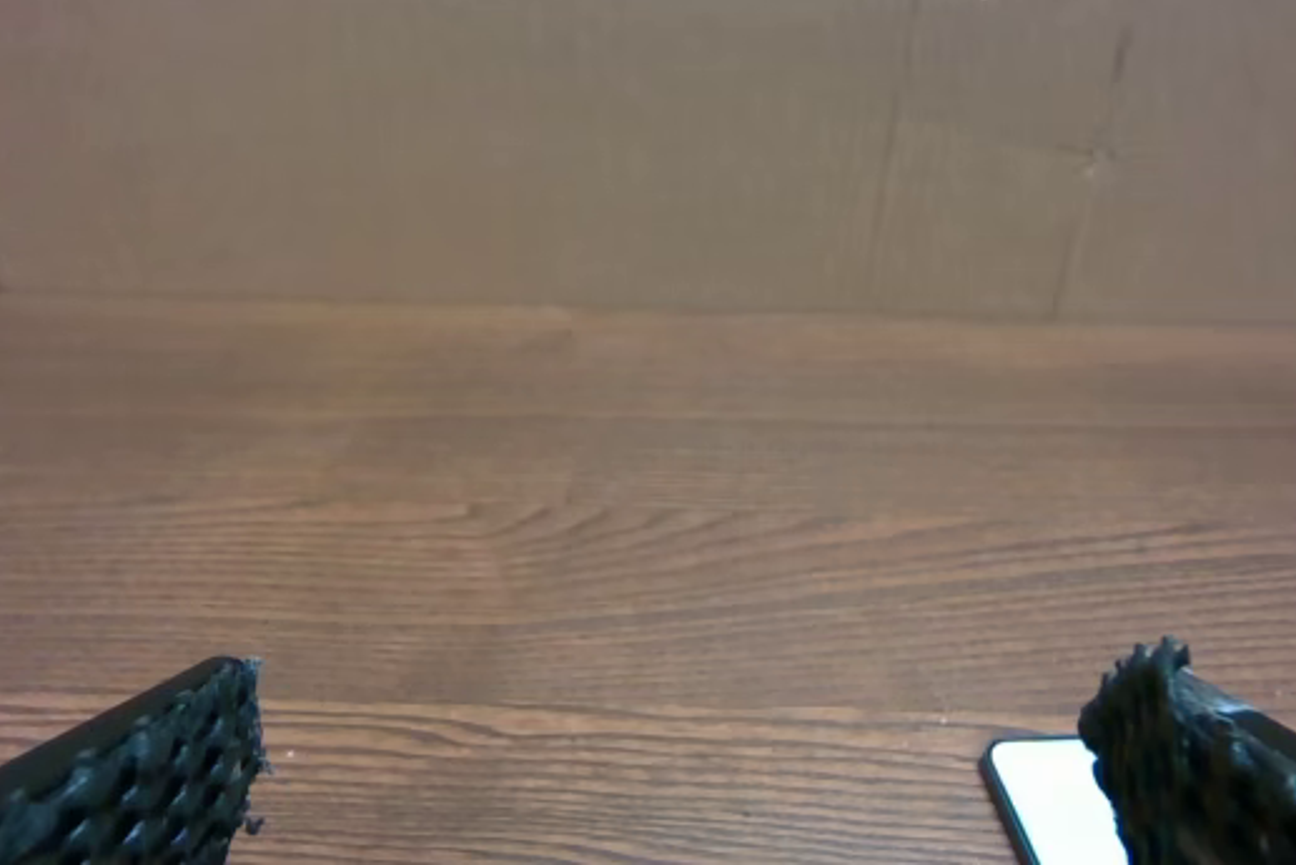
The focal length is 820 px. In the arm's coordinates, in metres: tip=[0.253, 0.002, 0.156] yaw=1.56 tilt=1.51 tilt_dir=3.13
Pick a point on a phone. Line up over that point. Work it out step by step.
Phone: pixel (1049, 806)
Spot straight below the gripper: below the picture
Offset right in the picture ≈ 0.134 m
Offset up in the picture ≈ 0.096 m
Picture right, in the arm's axes = (cos(yaw), sin(yaw)) = (cos(1.56), sin(1.56)) = (0.011, 1.000)
Picture up, in the arm's axes = (-sin(yaw), cos(yaw)) = (-1.000, 0.011)
Move = offset right × picture right + offset up × picture up = 0.134 × (0.011, 1.000) + 0.096 × (-1.000, 0.011) = (-0.095, 0.135) m
Target = tip + move = (0.253, 0.002) + (-0.095, 0.135) = (0.158, 0.137) m
Distance to move = √((-0.095)² + 0.135²) = 0.165 m
Lined up before moving (within 0.02 m)? 0.165 ≥ 0.02, so no
